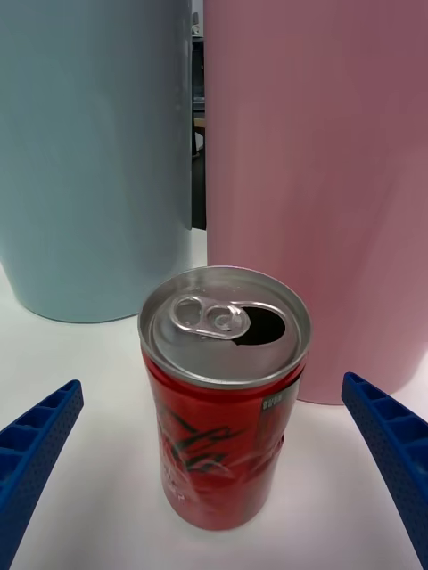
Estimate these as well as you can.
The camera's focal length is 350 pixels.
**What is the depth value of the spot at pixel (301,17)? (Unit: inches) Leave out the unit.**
4.0

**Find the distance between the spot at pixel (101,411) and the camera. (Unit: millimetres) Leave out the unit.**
194

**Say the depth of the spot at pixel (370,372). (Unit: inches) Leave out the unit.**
7.1

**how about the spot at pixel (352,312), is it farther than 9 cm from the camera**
yes

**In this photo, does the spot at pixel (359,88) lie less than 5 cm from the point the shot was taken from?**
no

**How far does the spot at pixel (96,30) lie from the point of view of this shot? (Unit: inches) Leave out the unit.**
6.0

